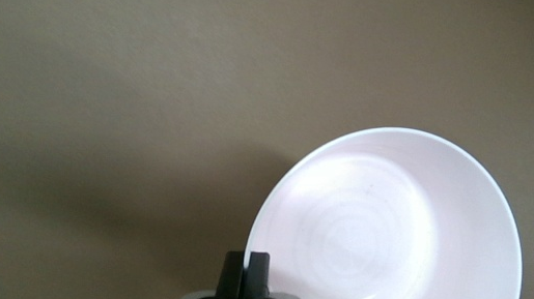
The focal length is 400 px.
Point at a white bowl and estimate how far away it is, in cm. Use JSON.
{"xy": [389, 228], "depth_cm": 20.0}
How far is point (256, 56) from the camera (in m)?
0.30
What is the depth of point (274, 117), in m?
0.31
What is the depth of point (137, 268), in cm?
28.8
